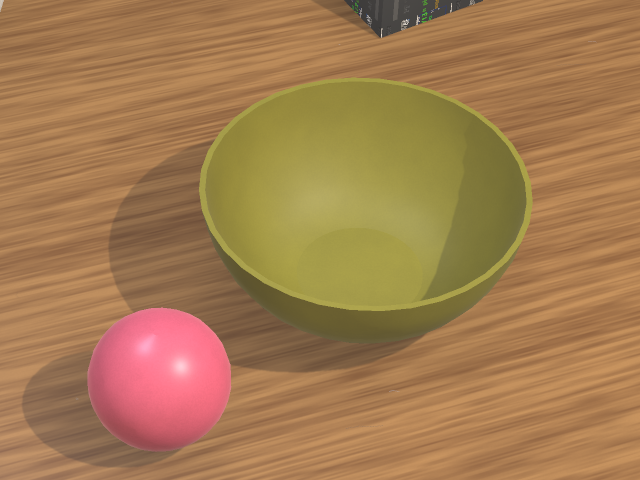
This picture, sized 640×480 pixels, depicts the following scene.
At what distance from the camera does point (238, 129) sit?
841 mm

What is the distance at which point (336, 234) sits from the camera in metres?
0.872

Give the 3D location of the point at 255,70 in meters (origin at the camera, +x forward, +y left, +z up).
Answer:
(0.970, 0.038, 0.100)

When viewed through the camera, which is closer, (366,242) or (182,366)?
(182,366)

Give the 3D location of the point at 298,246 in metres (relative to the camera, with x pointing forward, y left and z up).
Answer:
(0.864, 0.011, -0.003)

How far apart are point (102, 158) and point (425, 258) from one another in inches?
7.58

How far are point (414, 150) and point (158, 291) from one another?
156mm

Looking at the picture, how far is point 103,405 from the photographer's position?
0.741 m

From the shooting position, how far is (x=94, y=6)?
1.007 metres

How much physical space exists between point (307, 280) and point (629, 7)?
313 mm

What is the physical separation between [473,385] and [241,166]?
16.5 centimetres

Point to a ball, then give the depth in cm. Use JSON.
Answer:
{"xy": [159, 379], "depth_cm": 72.9}

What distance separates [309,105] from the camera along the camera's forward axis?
0.865 m

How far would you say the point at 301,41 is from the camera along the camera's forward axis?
0.990 metres

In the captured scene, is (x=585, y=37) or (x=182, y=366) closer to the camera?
(x=182, y=366)

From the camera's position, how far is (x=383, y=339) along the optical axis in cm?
78.2

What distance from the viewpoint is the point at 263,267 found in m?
0.843

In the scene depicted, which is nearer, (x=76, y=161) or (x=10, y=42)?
(x=76, y=161)
